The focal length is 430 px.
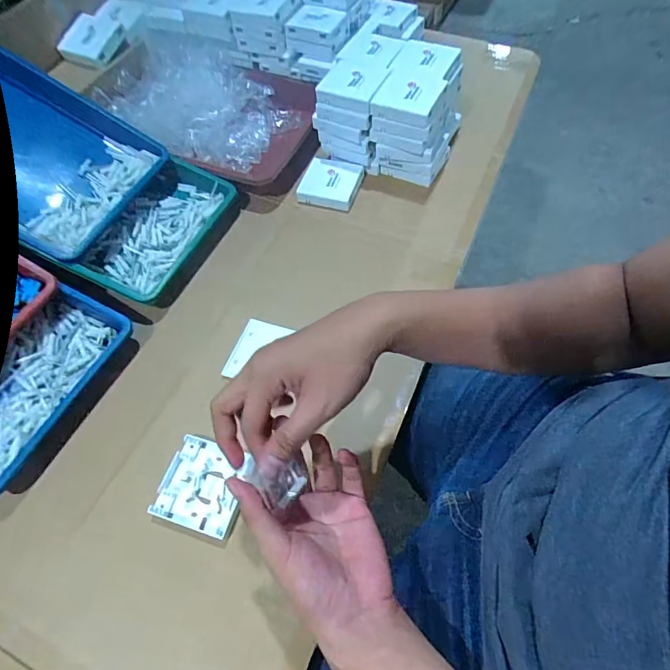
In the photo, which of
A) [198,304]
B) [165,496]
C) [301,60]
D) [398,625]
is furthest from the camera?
[301,60]

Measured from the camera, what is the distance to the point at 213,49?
0.719 meters

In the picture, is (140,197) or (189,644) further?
(140,197)

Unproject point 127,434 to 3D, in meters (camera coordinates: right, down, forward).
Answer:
(-0.232, 0.111, 0.481)

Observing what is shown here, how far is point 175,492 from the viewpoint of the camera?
45.1 centimetres

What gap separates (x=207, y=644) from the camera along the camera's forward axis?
395mm

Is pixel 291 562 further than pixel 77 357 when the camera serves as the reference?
No

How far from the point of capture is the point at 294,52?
0.700 metres

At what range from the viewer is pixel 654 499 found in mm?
237

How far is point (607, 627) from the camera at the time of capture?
22.5cm

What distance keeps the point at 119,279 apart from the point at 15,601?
1.217 ft

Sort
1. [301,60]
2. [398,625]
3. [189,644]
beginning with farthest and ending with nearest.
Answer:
[301,60]
[189,644]
[398,625]

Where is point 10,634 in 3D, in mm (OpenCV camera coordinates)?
(-304, 280, 403)

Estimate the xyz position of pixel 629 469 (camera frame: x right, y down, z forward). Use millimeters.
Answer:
(178, 82, 260)

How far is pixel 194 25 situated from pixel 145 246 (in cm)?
39.9

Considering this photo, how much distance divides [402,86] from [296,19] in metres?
0.221

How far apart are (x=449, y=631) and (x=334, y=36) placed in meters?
0.791

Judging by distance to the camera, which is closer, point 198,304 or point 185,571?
point 185,571

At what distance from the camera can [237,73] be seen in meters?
0.735

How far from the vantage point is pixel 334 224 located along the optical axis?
655 mm

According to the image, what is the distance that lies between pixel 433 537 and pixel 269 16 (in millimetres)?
739

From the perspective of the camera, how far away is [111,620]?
410mm

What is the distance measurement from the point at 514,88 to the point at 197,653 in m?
1.113
